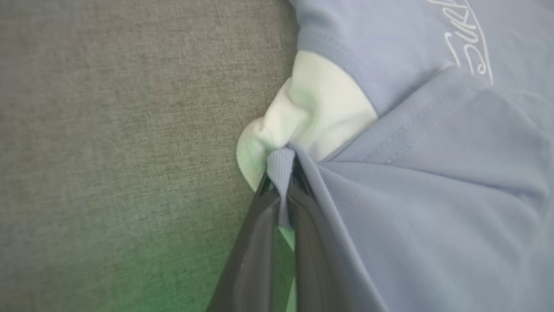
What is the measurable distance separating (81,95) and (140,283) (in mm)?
66

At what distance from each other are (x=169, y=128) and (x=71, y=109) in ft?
0.106

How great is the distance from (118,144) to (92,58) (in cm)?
3.1

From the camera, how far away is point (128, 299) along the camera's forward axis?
6.8cm

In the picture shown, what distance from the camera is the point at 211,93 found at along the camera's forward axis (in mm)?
75

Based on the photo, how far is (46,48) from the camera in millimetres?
66

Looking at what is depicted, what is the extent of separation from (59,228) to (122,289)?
29 mm

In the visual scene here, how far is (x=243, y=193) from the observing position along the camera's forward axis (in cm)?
7.5

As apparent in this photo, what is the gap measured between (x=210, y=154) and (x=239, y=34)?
4.6 cm

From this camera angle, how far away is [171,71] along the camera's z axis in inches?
2.83

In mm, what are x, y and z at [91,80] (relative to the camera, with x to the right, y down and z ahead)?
(-62, -23, 68)

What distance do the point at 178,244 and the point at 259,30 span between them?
85mm

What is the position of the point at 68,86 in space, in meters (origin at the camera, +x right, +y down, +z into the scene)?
(-0.069, -0.020, 0.067)

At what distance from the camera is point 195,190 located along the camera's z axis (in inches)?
2.84

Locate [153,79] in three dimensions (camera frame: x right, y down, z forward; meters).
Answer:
(-0.042, -0.023, 0.071)

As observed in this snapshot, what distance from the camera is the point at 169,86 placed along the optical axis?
0.072 metres

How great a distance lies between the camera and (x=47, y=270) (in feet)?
0.211

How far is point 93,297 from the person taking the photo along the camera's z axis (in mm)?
67
